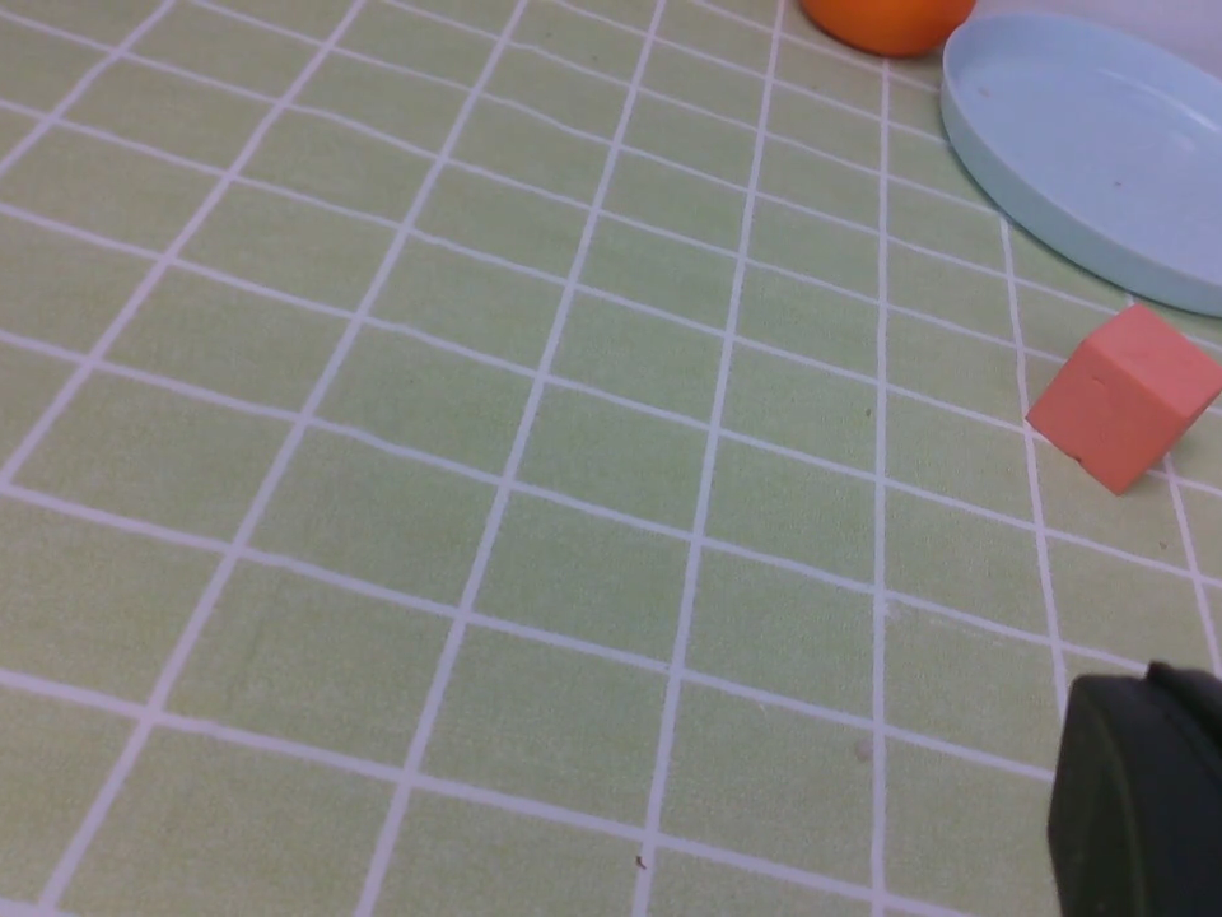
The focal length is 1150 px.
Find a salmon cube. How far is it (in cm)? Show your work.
Pixel: (1129, 396)
Edge pixels: (1075, 459), (1179, 332)
Apparent size = √((1179 - 1075)² + (459 - 332)²) = 164 px
True size ≈ 4.4 cm
Depth = focal length × true size / apparent size = 1150 × 4.4 / 164 = 30.9 cm
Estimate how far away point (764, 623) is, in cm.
25.6
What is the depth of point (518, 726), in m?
0.222
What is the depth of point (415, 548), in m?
0.241
